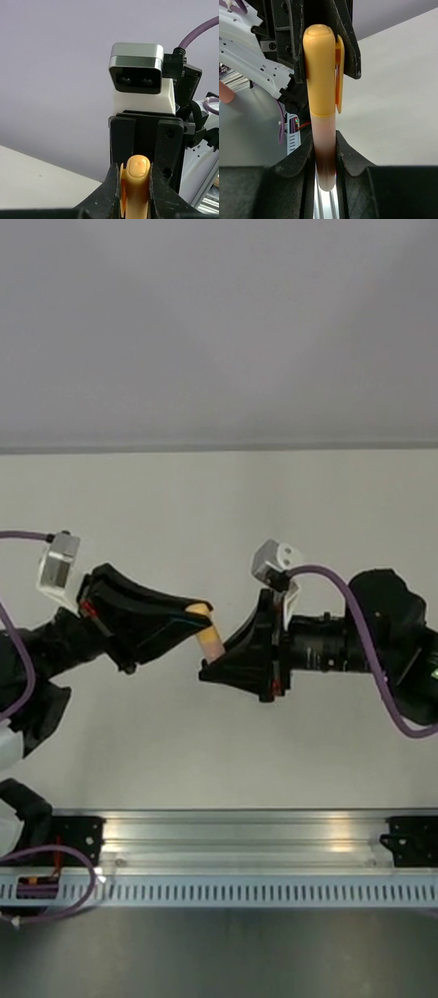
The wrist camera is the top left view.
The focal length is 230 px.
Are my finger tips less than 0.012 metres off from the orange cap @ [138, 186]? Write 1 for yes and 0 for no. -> 0
